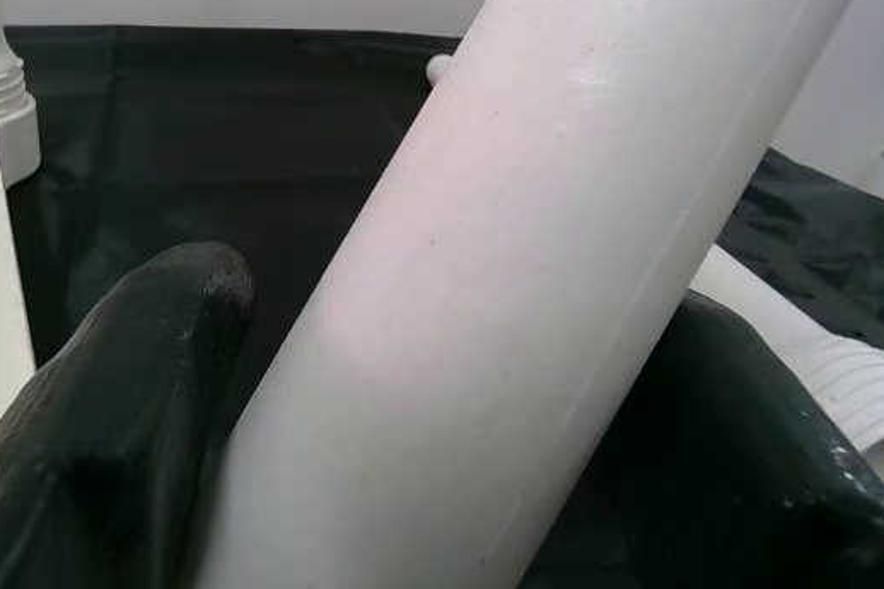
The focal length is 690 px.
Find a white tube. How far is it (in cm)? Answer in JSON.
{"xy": [478, 326], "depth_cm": 6.3}
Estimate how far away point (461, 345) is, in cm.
6.3
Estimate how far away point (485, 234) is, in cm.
6.4
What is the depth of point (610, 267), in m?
0.06
